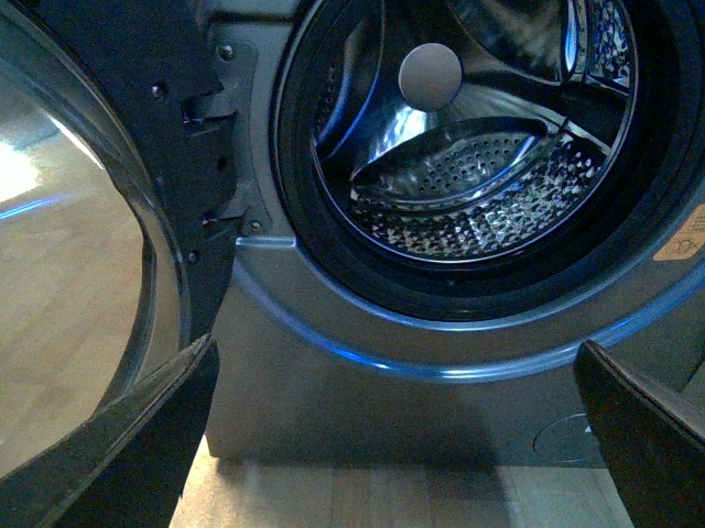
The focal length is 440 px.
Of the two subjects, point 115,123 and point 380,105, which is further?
point 380,105

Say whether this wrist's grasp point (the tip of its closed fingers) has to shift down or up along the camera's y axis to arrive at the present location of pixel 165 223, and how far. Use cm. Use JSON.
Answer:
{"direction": "up", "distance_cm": 4.3}

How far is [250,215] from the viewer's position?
1.314ft

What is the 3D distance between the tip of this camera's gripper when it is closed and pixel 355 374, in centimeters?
42.1

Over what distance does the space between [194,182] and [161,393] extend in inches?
10.31

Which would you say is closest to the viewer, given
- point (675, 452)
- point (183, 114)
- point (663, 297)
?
point (675, 452)

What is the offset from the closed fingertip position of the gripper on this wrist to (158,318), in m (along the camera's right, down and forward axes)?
(-0.129, 0.011, 0.167)

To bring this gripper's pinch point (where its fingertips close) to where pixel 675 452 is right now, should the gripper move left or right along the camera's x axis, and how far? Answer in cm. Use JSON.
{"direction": "right", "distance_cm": 4.3}

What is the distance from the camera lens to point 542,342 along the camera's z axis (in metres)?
0.492

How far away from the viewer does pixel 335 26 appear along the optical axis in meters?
0.318

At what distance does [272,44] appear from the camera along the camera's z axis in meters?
0.321

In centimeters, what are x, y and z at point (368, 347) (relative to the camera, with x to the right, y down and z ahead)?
(1.8, 8.6, 49.5)

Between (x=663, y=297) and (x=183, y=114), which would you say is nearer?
(x=183, y=114)

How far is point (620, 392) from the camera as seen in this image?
83 mm

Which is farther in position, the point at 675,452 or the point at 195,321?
the point at 195,321

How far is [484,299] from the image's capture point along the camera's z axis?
480mm

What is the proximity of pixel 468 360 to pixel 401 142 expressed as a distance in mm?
445

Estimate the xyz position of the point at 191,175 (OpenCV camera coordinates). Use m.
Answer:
(-0.112, -0.066, 0.306)

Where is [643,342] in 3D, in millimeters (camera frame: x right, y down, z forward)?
(321, 80, 480)

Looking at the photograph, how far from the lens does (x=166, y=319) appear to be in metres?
0.264

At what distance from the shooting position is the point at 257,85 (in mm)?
337

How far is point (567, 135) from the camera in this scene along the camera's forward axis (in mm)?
753

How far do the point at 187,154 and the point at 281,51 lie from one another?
10.6 centimetres

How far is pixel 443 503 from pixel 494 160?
0.584 meters

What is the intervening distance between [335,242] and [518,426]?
13.80 inches

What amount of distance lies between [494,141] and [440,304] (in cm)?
45.3

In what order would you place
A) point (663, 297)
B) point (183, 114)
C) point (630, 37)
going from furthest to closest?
point (663, 297) → point (630, 37) → point (183, 114)
